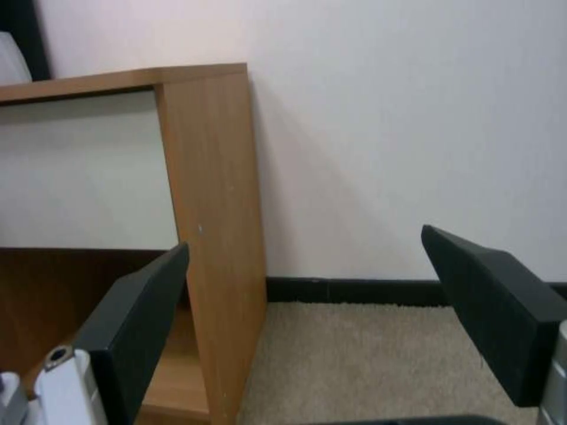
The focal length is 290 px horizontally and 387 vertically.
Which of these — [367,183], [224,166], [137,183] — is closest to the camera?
[137,183]

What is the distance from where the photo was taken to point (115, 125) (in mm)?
334

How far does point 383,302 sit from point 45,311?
2.362 feet

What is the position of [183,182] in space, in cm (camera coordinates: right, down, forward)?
(-12.7, -2.9, 36.1)

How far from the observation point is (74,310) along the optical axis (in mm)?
635

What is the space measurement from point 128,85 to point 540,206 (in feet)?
2.317

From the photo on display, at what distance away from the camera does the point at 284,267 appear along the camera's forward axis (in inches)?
28.40

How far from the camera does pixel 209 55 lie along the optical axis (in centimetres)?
60.9

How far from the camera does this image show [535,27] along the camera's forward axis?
47.3cm

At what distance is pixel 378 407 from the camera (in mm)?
513

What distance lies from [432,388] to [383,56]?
0.469 m

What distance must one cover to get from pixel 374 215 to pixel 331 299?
0.195 m

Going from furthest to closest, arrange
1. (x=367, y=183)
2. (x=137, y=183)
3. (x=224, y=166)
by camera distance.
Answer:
(x=367, y=183) → (x=224, y=166) → (x=137, y=183)

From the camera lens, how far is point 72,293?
2.070ft

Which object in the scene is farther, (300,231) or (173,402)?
(300,231)

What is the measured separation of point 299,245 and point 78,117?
1.560 feet

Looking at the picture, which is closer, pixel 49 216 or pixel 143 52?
pixel 49 216

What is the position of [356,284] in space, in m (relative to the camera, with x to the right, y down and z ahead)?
(0.171, 0.127, 0.684)

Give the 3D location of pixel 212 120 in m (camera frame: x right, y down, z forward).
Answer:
(-0.109, -0.106, 0.437)

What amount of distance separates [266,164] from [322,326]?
307mm

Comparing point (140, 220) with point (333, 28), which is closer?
point (140, 220)

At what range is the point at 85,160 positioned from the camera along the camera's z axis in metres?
0.353

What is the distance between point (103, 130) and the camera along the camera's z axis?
338 mm
